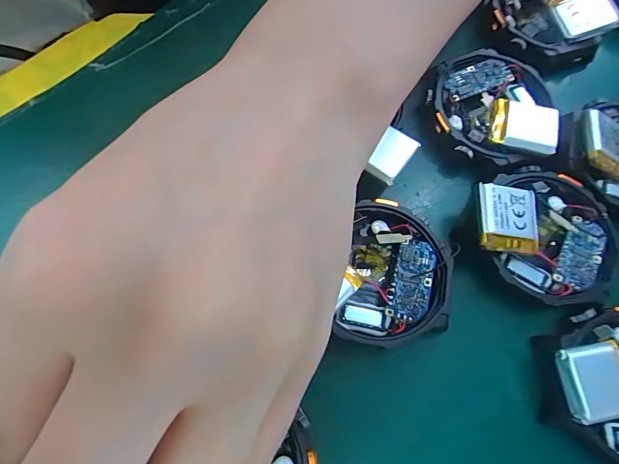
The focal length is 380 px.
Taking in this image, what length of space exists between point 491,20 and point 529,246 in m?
0.111

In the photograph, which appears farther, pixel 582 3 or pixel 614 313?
pixel 582 3

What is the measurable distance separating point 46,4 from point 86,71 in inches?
4.70

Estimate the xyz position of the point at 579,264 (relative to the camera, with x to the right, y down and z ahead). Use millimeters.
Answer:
(94, 11, 134)

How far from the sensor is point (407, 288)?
124mm

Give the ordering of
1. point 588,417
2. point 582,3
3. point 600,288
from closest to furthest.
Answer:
1. point 588,417
2. point 600,288
3. point 582,3

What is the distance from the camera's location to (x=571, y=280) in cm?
13.1

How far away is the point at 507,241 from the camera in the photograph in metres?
0.128

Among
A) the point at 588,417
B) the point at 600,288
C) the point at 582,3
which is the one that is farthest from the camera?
the point at 582,3

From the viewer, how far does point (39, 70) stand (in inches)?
5.88

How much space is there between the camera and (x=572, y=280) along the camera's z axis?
0.429 feet

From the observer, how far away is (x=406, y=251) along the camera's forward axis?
13.0cm

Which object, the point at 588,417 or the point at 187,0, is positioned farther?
the point at 187,0

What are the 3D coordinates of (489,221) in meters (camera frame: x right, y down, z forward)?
(0.060, -0.003, 0.128)

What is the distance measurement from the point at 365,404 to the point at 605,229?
120 millimetres

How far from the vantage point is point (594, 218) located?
0.139m

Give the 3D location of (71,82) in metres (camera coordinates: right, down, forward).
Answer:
(-0.095, -0.059, 0.149)

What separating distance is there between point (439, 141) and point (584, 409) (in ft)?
0.331

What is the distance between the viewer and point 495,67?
0.524ft

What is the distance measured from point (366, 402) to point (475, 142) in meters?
0.122

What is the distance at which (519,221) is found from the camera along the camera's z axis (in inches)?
5.11

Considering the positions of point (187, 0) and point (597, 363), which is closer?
point (597, 363)
